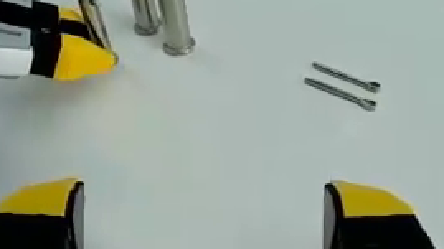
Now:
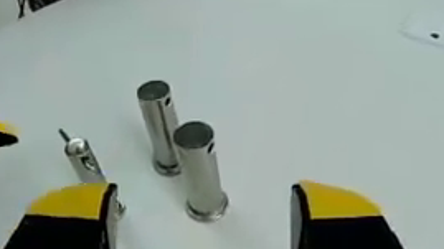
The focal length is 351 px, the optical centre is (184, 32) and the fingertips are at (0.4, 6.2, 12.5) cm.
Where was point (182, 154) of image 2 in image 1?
[159, 7]
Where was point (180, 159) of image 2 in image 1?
[157, 17]
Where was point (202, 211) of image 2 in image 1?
[175, 47]
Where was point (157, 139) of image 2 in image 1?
[139, 11]
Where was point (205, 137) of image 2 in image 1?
out of view
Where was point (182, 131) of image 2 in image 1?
out of view
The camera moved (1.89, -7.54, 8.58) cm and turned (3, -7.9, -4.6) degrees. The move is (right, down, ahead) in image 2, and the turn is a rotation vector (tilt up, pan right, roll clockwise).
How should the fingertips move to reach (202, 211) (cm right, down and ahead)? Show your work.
Same point in image 1: (175, 47)
Lens distortion: too large to triangulate
Estimated depth ~ 17.9 cm
Right of the camera ~ 1.0 cm
Down from the camera ~ 10.1 cm
Offset = (right, down, depth) - fingertips = (1.0, 10.1, 17.9) - (0.4, 6.2, 12.5) = (0.6, 3.9, 5.4) cm
If I closed now, would that point be between the fingertips? no
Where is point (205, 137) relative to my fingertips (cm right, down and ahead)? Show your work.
Same point in image 1: out of view, so can't triangulate
Estimated depth ~ 15.9 cm
Right of the camera ~ 1.0 cm
Down from the camera ~ 4.9 cm
Offset = (right, down, depth) - fingertips = (1.0, 4.9, 15.9) - (0.4, 6.2, 12.5) = (0.6, -1.3, 3.4) cm
If I closed now, would that point be between the fingertips? no
